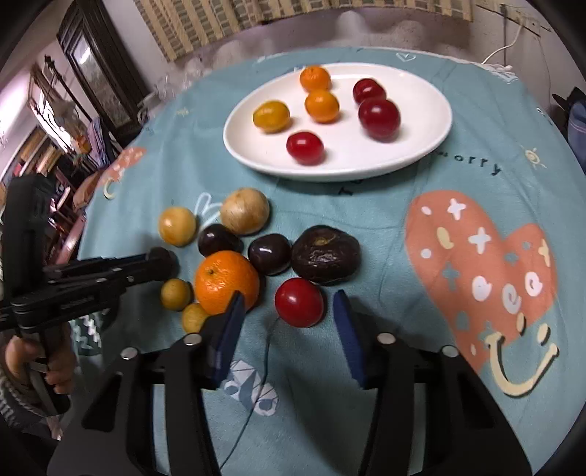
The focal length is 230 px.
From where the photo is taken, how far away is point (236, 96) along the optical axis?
0.343 m

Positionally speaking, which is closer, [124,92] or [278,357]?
[278,357]

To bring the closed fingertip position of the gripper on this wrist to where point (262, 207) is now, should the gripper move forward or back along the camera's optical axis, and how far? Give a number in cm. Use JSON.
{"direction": "forward", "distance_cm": 4.6}

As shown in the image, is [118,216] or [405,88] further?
[118,216]

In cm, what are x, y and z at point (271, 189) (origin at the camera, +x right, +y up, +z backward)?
(-1.7, 4.6, -20.2)

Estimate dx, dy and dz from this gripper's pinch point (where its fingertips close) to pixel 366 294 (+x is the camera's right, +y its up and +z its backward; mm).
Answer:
(47, 2, -4)

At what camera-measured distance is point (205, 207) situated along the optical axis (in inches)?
8.61

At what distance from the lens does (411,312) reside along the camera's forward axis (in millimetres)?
117

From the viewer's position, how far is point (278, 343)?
0.134 meters

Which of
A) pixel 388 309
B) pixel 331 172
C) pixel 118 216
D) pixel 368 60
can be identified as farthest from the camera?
pixel 368 60

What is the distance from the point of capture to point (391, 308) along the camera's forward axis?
124 mm

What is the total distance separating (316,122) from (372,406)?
268 mm

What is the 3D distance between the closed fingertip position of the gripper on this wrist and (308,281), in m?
0.015

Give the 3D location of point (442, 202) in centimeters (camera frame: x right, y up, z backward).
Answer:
(12.0, 2.9, -14.7)

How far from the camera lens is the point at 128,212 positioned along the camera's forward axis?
27.0 centimetres

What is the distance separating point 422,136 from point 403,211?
88mm

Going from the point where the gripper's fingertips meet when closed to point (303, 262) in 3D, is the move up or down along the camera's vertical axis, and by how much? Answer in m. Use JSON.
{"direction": "up", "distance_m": 0.023}

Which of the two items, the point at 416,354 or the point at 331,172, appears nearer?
the point at 416,354

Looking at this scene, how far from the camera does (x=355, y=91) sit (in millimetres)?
207

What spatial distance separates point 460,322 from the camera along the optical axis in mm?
101

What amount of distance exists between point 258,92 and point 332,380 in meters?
0.340

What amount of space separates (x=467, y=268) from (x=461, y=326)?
4.1 cm

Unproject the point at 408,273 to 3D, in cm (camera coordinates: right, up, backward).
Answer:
(7.6, -2.2, -12.9)

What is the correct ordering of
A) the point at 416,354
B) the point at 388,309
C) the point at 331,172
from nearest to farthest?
the point at 416,354 < the point at 388,309 < the point at 331,172

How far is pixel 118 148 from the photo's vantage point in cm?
144.0

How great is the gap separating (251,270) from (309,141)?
0.383 ft

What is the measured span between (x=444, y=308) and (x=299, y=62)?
19.11 inches
